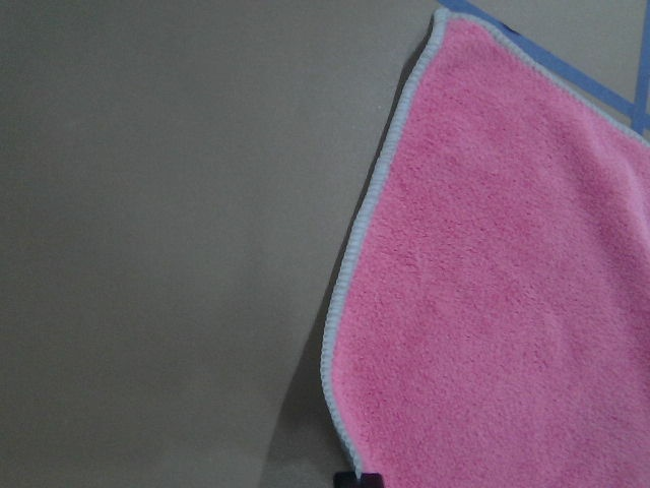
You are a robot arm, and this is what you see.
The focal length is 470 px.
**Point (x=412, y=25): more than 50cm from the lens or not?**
no

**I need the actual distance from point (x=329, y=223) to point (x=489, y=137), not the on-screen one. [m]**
~0.09m

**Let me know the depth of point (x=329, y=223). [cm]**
~20cm

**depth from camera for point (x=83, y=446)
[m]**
~0.16m

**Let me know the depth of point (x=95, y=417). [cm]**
~16cm

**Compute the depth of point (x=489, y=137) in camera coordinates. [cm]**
~23cm

